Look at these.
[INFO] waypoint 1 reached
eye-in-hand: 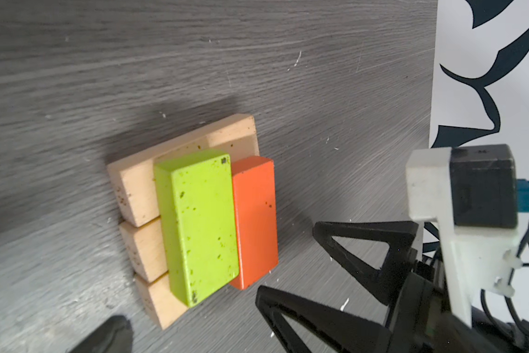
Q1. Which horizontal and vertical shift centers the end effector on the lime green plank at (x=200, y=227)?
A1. Left: 0.032m, then up: 0.001m.

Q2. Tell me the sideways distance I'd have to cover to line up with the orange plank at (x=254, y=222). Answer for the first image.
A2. Left: 0.010m.

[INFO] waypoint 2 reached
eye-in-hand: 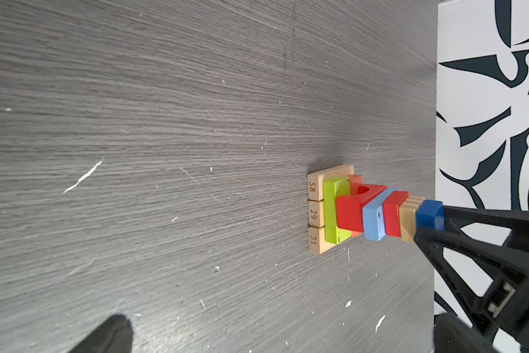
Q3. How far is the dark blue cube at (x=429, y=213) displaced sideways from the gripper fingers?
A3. Right: 0.127m.

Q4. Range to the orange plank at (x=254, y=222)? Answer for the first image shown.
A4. ~0.160m.

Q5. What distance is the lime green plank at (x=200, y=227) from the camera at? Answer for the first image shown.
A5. ~0.134m.

